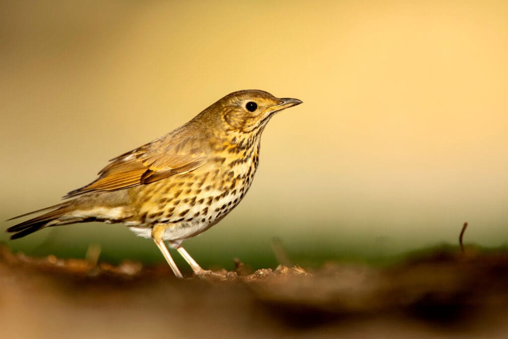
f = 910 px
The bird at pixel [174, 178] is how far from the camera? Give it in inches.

26.0 inches

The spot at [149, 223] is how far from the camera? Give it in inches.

26.1 inches

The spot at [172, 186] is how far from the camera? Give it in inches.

25.9 inches

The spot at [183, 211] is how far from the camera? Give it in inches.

25.7 inches

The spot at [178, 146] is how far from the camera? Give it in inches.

27.0 inches

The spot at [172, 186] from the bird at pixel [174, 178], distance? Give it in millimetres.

6 millimetres

